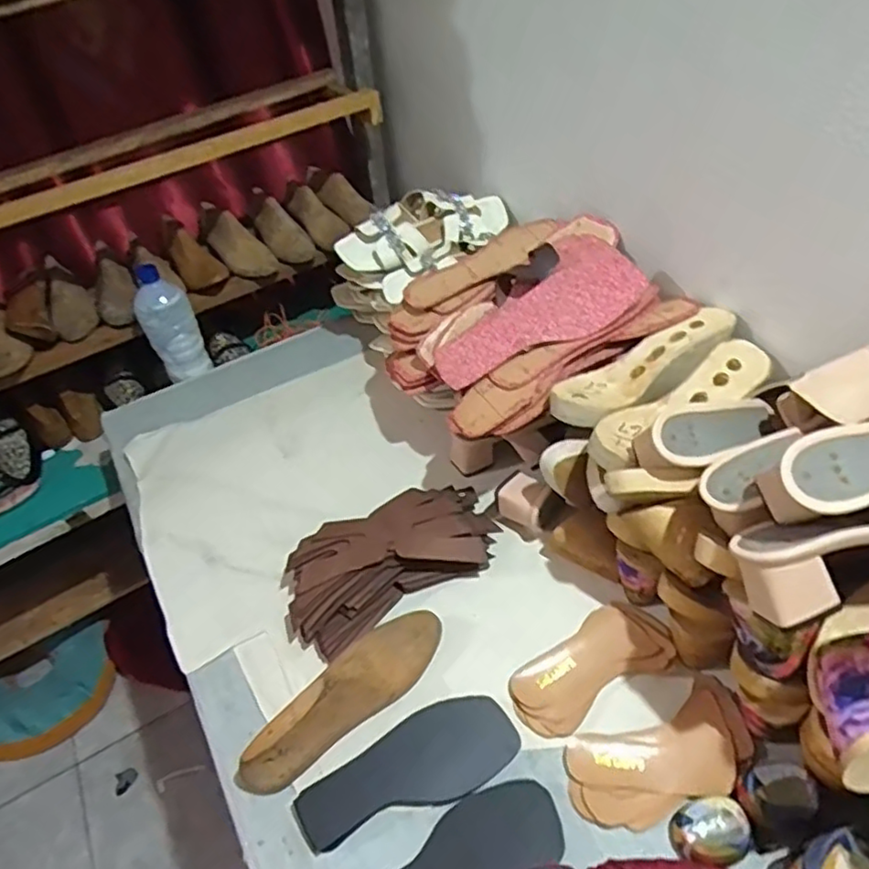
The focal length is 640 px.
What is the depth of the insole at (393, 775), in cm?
61.1
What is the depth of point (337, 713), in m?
0.614
